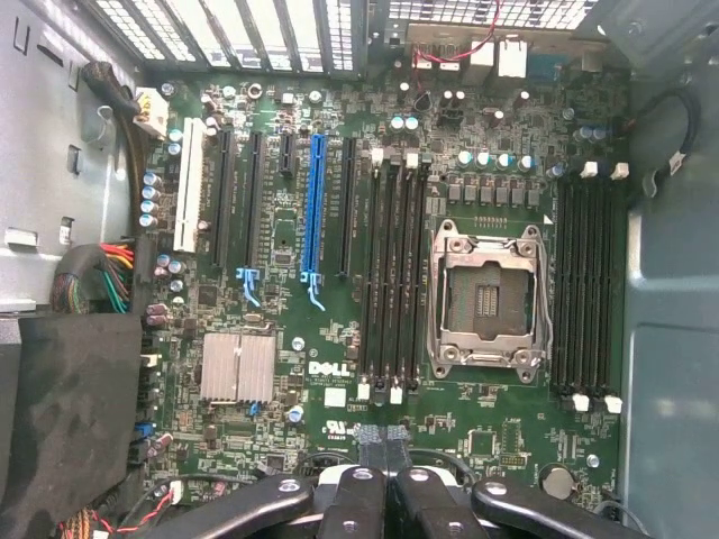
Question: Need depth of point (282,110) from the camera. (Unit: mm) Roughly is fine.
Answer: 297

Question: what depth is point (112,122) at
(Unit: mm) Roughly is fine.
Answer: 264

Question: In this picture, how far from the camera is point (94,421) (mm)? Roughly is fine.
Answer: 222

